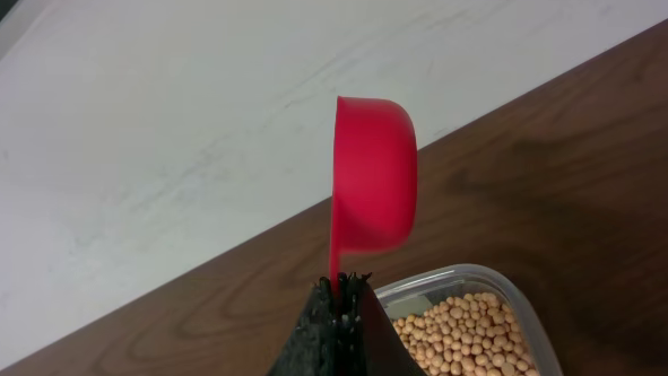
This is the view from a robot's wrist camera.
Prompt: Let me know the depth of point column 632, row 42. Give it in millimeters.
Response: I'd estimate 383 mm.

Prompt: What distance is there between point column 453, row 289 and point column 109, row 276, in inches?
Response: It's about 22.9 in.

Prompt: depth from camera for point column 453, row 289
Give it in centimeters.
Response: Close to 25.7 cm.

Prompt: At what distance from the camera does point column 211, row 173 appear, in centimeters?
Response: Point column 211, row 173 sits about 47.5 cm away.

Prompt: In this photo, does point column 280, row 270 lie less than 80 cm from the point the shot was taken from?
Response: Yes

